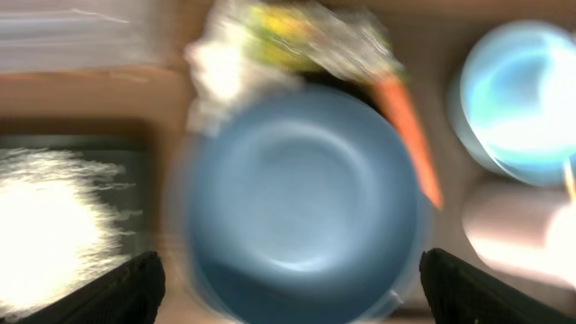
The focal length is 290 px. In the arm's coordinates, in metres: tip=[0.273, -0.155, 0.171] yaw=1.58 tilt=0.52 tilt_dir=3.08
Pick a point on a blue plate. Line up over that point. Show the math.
Blue plate: at (304, 229)
Spot straight below the gripper: (281, 210)
Error right in the picture ≈ 0.022 m
Error up in the picture ≈ -0.018 m
Picture right, in the arm's axes = (cos(yaw), sin(yaw)) = (cos(1.58), sin(1.58)) = (-0.009, 1.000)
Picture up, in the arm's axes = (-sin(yaw), cos(yaw)) = (-1.000, -0.009)
Move = error right × picture right + error up × picture up = 0.022 × (-0.009, 1.000) + (-0.018) × (-1.000, -0.009) = (0.018, 0.022) m
Goal = tip + move = (0.273, -0.155) + (0.018, 0.022) = (0.291, -0.133) m
Length of the move = √(0.018² + 0.022²) = 0.028 m
Lined up before moving (within 0.02 m)? 0.028 ≥ 0.02, so no
